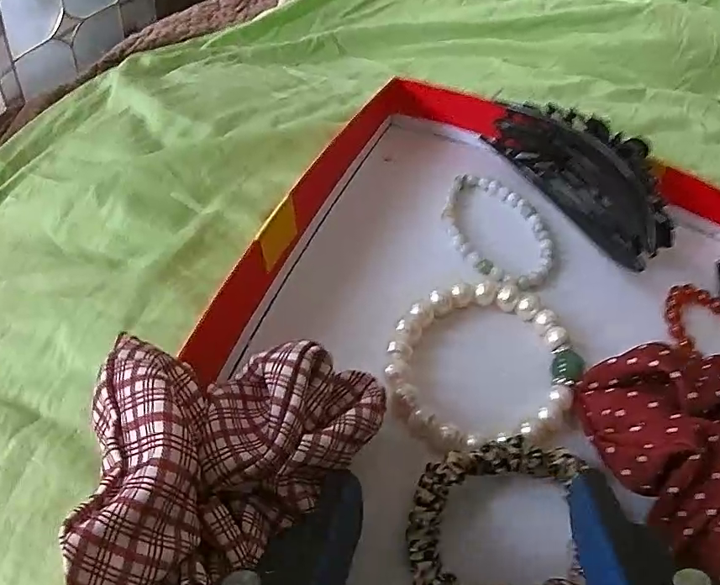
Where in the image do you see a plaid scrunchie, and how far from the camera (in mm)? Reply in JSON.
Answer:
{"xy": [204, 460], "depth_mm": 109}

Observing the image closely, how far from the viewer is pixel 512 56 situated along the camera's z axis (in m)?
0.365

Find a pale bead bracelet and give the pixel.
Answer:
[498, 233]

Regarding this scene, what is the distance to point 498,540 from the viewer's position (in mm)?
132

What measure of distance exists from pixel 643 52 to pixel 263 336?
39.3cm

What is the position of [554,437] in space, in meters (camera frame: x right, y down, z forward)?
(0.061, 0.046, 0.151)

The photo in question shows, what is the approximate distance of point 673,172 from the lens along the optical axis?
23.0 cm

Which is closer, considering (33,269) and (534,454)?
(534,454)

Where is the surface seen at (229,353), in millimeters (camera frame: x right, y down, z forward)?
(-44, 19, 169)

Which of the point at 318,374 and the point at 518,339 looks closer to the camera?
the point at 318,374

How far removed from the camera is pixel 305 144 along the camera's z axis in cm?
25.9

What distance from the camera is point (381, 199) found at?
0.741 feet

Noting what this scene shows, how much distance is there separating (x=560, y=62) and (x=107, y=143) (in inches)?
12.91

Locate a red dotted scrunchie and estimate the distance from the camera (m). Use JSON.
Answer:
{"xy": [708, 451], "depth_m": 0.109}

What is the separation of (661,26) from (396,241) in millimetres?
363

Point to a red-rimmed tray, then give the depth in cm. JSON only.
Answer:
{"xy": [305, 199], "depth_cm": 20.0}

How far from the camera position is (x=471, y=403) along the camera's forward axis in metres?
0.161

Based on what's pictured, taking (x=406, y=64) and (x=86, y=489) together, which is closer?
(x=86, y=489)

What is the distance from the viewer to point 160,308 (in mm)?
187

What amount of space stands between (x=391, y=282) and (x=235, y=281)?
0.060 metres

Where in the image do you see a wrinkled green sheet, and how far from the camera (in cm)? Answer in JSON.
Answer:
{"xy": [53, 224], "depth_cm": 22.8}

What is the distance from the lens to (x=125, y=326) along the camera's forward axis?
182 mm

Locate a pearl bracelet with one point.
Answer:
(481, 359)
